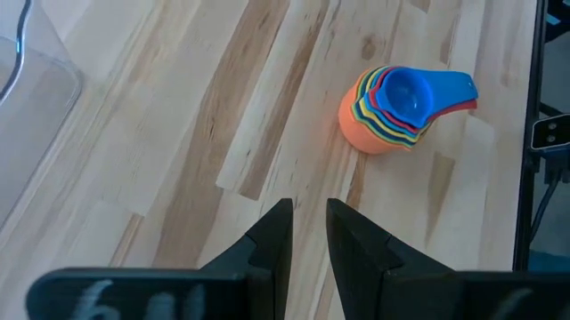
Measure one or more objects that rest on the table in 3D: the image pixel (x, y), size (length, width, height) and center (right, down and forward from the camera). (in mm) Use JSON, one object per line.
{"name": "colorful measuring cup stack", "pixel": [388, 108], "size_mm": [136, 74, 74], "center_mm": [125, -45, 301]}

